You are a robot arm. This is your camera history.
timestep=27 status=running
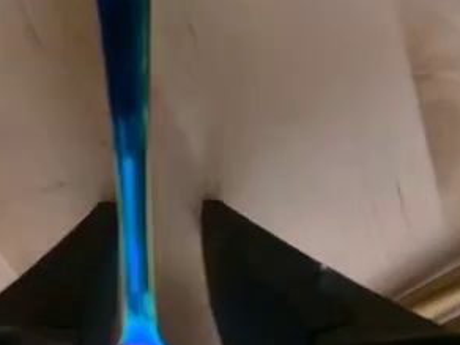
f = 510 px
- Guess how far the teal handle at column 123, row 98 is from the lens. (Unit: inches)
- 3 inches
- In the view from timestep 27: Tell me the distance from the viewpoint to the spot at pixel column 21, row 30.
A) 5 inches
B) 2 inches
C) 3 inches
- C)
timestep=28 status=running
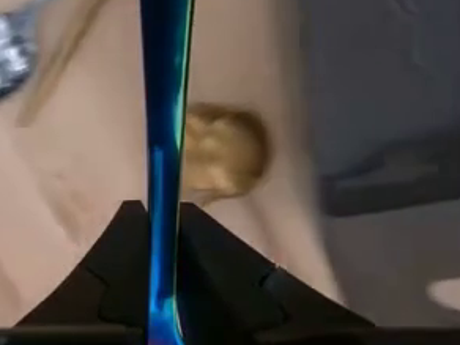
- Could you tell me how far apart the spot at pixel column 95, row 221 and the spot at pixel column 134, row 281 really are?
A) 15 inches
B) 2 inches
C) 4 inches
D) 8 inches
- D)
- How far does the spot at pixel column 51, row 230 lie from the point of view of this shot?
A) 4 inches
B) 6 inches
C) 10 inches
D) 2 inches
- C)
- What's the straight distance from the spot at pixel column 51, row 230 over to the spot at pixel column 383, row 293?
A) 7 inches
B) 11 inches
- A)
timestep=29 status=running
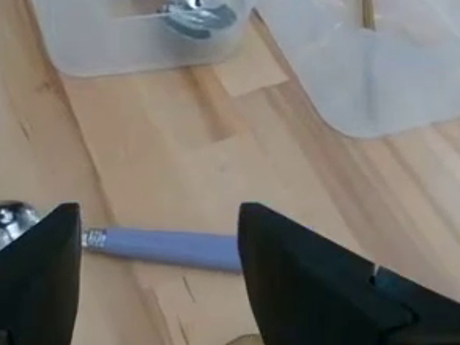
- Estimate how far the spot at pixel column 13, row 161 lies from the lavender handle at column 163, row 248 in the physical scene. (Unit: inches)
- 4 inches
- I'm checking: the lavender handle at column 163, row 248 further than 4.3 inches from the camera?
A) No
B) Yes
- B)
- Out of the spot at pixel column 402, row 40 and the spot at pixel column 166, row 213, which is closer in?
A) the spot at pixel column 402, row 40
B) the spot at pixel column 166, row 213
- B)
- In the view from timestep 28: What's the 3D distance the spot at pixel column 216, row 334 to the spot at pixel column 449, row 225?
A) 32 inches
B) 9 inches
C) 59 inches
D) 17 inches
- B)
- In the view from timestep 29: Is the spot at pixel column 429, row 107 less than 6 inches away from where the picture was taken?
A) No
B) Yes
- A)
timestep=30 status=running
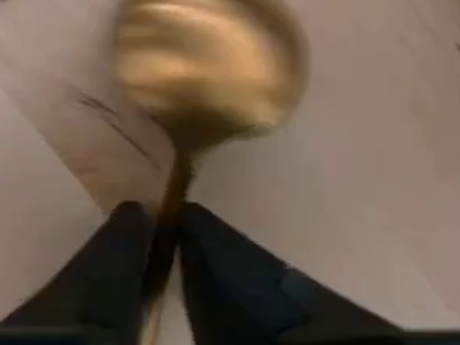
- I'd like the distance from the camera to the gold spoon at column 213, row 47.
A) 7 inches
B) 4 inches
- B)
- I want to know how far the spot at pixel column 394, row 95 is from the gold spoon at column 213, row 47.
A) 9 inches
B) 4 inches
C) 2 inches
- C)
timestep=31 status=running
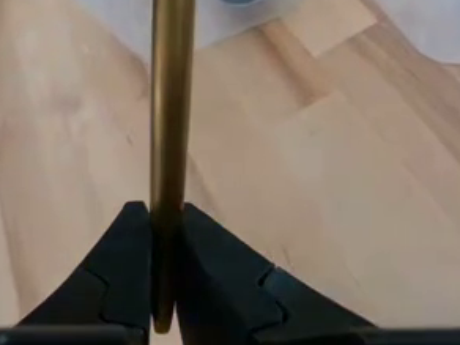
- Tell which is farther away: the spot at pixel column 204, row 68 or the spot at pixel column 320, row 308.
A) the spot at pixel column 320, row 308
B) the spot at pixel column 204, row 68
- B)
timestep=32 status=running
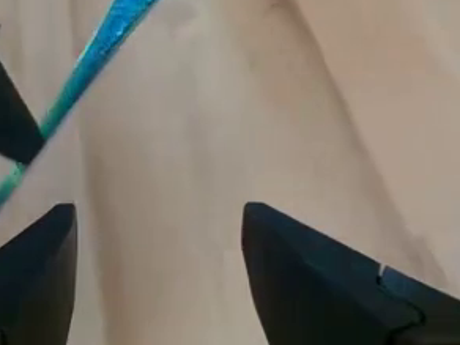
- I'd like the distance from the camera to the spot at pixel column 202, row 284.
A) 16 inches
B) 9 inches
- B)
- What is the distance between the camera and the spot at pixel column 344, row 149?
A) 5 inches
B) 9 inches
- B)
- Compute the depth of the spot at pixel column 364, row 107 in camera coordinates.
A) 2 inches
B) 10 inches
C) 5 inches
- B)
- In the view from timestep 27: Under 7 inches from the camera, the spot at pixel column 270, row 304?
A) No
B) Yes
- B)
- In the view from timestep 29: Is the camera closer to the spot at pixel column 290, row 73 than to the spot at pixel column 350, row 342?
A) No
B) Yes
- A)
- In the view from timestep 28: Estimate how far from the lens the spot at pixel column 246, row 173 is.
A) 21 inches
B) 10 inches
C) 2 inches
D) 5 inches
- B)
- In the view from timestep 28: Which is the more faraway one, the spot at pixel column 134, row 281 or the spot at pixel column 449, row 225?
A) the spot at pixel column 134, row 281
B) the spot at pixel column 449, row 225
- B)
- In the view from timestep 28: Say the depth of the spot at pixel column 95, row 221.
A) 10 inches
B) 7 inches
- A)
